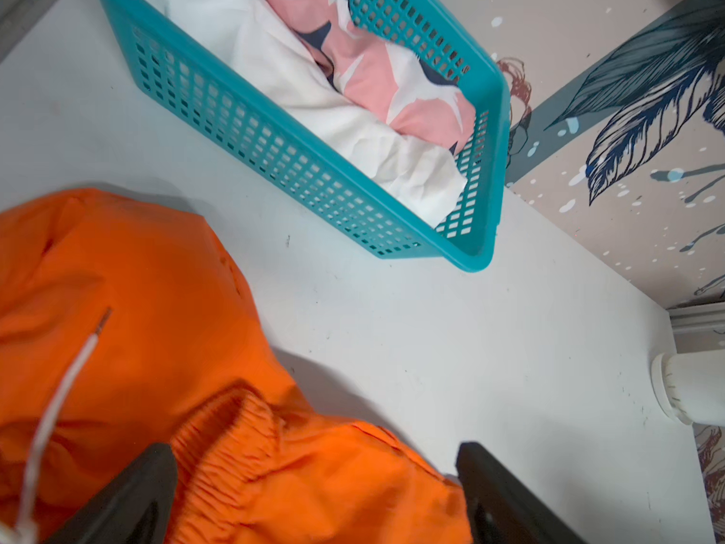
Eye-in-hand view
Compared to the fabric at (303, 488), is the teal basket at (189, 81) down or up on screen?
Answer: up
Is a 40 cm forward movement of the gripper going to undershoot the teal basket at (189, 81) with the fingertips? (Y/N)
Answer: N
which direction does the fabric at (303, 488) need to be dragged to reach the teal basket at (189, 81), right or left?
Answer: left
